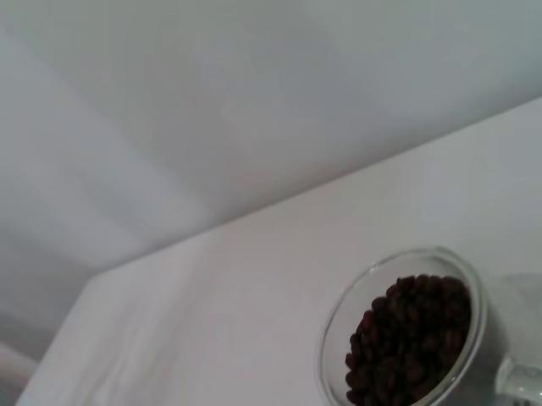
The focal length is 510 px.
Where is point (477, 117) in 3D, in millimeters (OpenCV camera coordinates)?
(159, -69, 410)

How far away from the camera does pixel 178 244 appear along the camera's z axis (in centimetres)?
71.1

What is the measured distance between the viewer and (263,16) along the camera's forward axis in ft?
1.30

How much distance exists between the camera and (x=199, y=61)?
1.484 feet

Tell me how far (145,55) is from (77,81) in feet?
0.32

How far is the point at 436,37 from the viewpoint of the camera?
0.37 meters

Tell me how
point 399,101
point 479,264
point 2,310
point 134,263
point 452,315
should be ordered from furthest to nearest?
1. point 2,310
2. point 134,263
3. point 399,101
4. point 479,264
5. point 452,315

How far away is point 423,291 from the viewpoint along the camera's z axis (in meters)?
0.24

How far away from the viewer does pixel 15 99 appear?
1.861 feet

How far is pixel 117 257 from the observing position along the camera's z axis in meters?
0.81

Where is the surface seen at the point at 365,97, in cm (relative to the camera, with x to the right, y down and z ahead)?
(7.4, -9.0, 43.1)

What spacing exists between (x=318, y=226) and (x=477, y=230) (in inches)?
6.67

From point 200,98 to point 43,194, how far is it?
0.34 metres

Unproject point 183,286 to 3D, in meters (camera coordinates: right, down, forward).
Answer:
(-0.112, 0.099, 0.616)

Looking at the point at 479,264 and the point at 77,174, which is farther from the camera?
the point at 77,174

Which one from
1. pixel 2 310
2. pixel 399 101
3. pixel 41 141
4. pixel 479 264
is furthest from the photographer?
pixel 2 310

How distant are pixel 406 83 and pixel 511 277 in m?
0.18

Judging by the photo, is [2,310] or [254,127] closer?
[254,127]

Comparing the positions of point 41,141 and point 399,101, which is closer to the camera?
point 399,101

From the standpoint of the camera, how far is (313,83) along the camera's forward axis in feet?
1.43

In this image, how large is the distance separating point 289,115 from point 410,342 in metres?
0.28

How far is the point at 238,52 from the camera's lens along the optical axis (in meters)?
0.43

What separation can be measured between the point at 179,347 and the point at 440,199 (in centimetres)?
30.9
